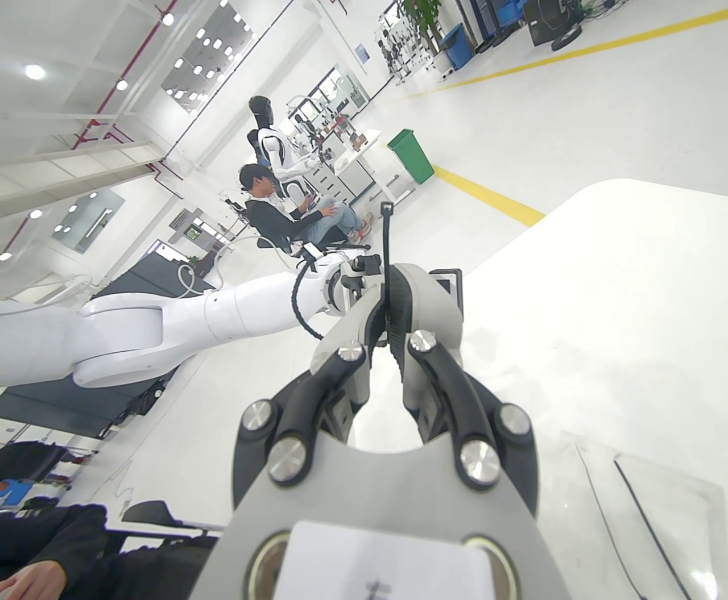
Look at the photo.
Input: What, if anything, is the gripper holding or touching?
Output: The gripper is holding a thin black strap that resembles a cable tie.
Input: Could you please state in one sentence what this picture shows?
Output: The picture shows a close view of a robotic gripper beside a white table in a bright, spacious workshop or laboratory.
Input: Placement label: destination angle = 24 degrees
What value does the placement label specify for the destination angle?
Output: The specified destination angle is 24 degrees.
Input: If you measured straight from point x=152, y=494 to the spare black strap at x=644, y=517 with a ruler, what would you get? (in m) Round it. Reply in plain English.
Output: They're about 3.4 m apart.
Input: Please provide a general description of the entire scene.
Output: The scene is a bright indoor workspace with white walls and a pale floor marked by yellow lines, viewed at a tilt. A grey and black gripper occupies the foreground beside a white table, and a white robotic arm extends from the left. In the background, a person is seated near a humanoid robot, a workbench and a green bin.
